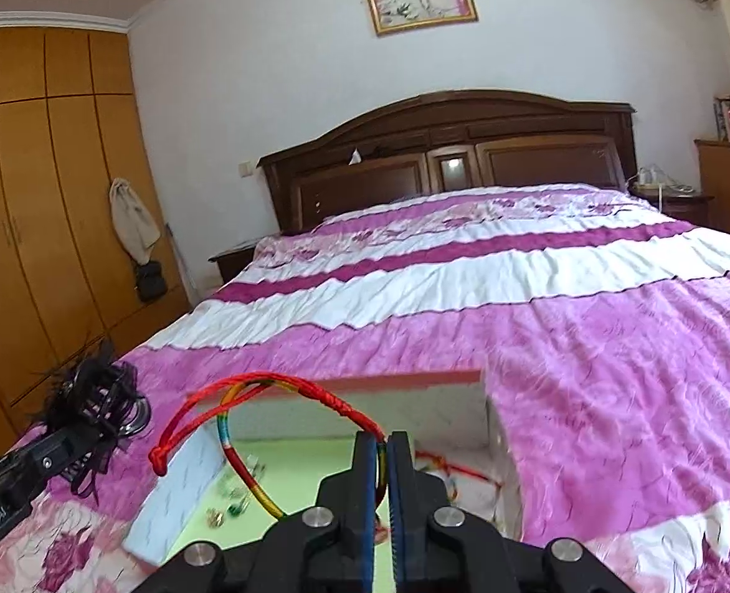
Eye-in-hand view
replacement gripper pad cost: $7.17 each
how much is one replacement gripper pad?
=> $7.17 each
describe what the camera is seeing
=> A black gripper holds a colourful cord loop over a shallow box of small trinkets on a purple and white bed, with a dark wooden headboard and wooden wardrobe behind.
So which is further, the box located at x=177, y=500 or the point at x=293, y=248? Reply in plain English.
=> The point at x=293, y=248 is more distant.
Any idea how far the point at x=674, y=470 is from the box located at x=177, y=500, in metres? Reply in plain English.
=> I get 0.414 m.
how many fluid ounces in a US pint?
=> A US pint is 16 US fluid ounces.
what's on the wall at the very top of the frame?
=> It's a picture in a gold-coloured frame.
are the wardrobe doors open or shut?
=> The wardrobe doors are shut.
The point at x=331, y=455 is it farther from camera than the point at x=292, y=299? (yes/no)
=> No.
